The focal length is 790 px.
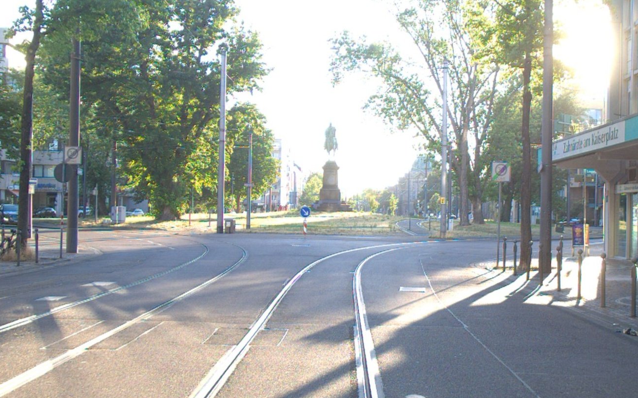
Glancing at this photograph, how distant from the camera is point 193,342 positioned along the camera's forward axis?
31.3ft

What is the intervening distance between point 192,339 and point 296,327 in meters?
1.70

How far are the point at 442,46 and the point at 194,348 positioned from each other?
216 feet

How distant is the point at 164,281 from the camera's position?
17.5 metres

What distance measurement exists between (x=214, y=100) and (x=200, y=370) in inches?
2180

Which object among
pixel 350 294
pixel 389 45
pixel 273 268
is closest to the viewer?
pixel 350 294

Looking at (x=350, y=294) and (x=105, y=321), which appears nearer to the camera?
(x=105, y=321)

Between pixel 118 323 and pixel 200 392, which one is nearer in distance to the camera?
pixel 200 392

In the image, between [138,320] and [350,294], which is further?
[350,294]

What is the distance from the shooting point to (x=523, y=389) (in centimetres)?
695

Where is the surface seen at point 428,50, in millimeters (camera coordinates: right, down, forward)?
(8892, -11482, 63876)

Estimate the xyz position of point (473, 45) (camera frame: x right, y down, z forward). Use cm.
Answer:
(484, -461, 2465)

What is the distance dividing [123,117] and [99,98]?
159 inches

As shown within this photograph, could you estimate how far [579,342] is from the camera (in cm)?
979

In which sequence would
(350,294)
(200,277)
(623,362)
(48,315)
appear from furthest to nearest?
(200,277) → (350,294) → (48,315) → (623,362)

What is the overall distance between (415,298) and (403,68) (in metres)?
48.2

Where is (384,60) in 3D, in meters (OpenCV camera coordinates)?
(5.07, -10.17, 61.04)

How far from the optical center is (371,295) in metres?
15.2

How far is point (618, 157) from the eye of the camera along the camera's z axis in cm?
2353

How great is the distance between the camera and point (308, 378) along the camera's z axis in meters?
7.41

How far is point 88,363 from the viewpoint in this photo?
26.3ft

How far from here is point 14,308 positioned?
1270cm

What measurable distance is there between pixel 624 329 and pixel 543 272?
10.7m
